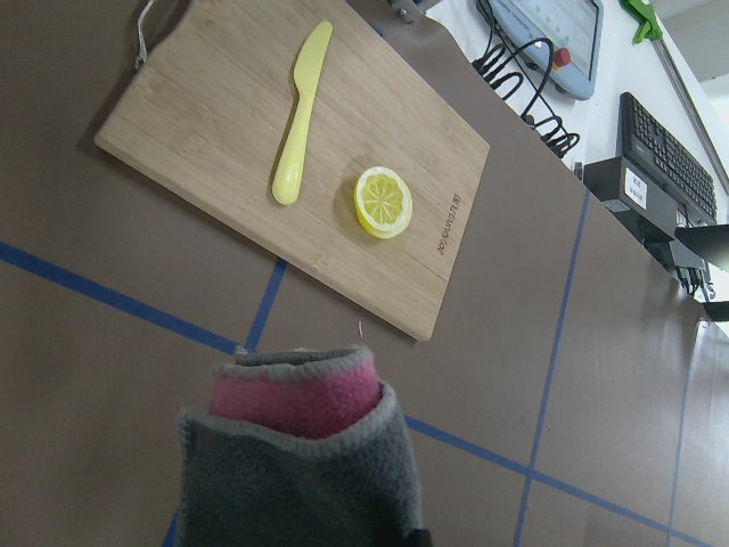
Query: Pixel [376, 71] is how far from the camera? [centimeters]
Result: 49 cm
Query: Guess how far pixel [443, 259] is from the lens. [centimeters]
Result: 53 cm
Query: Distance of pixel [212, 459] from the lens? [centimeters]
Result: 19 cm
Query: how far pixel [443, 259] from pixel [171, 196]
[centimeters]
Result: 27 cm
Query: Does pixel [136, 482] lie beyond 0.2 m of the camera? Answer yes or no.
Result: yes
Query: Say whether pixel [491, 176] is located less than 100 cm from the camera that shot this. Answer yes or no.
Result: yes
